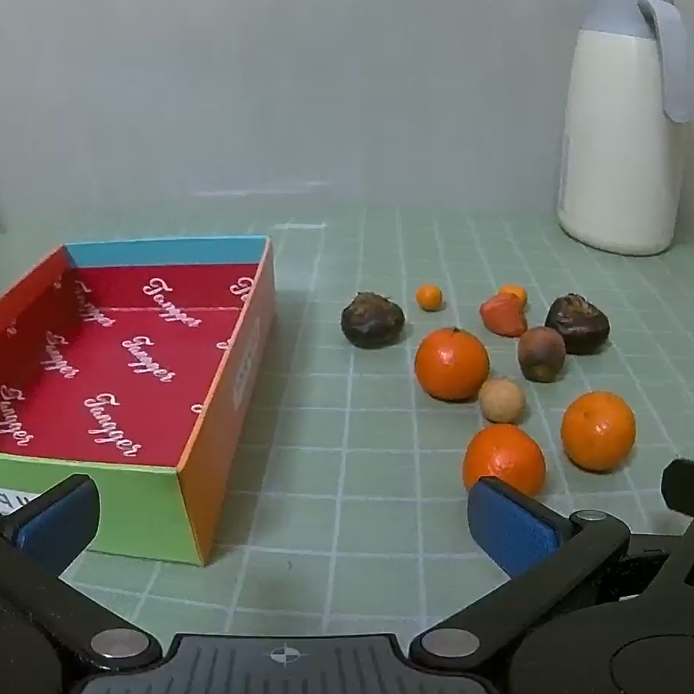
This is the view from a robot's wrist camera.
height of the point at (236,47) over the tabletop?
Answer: approx. 184 mm
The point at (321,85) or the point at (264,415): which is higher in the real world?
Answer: the point at (321,85)
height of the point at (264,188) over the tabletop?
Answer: approx. 17 mm
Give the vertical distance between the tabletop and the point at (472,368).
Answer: approx. 24 mm
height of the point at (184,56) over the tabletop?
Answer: approx. 179 mm
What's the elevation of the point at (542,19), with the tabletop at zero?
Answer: approx. 217 mm
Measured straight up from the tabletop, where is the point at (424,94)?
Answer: approx. 124 mm
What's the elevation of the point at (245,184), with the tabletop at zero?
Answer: approx. 24 mm
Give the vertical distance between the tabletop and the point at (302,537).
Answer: approx. 0 mm
